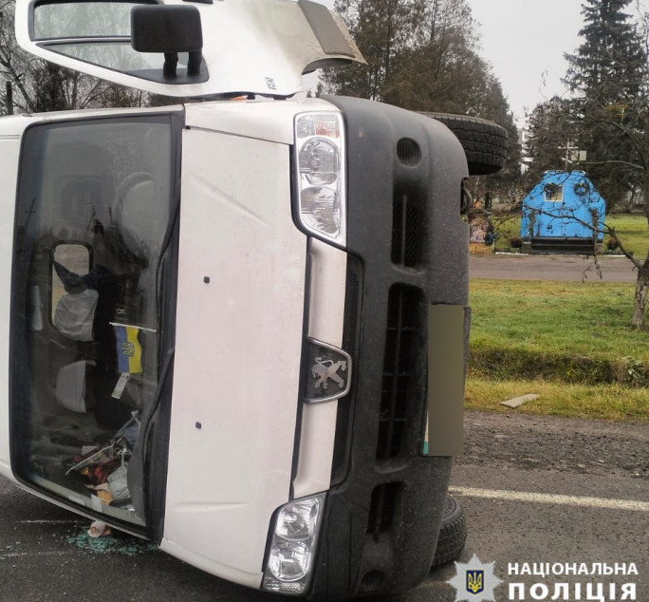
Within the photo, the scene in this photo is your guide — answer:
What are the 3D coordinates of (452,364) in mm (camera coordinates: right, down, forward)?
(449, 222, 2565)

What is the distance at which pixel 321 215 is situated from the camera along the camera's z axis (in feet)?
7.78

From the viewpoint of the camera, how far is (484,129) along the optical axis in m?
3.58

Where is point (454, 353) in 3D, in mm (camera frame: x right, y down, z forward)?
(454, 185, 2557)

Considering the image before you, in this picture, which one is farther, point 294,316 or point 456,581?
point 456,581

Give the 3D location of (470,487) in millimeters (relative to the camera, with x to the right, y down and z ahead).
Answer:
(802, 1029, 4017)

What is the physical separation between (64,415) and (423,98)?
989 inches

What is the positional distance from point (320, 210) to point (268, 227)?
0.18 meters

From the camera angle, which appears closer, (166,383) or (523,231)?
(166,383)

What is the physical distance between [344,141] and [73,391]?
5.10 ft

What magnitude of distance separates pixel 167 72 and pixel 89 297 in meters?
0.98

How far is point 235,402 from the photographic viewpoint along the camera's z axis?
2.43 m

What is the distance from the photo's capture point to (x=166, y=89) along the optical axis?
9.60ft

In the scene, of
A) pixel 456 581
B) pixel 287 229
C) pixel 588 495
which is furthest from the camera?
pixel 588 495

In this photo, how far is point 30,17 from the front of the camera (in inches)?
138

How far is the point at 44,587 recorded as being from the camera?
288cm

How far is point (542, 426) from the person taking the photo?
529 cm

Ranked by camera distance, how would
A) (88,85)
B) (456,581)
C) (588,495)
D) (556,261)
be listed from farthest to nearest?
1. (556,261)
2. (88,85)
3. (588,495)
4. (456,581)

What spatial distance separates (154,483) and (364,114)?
1.53 metres

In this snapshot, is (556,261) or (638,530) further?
(556,261)

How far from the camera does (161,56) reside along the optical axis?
3.05 m

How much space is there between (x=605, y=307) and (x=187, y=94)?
416 inches

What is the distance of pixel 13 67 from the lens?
20.8 metres
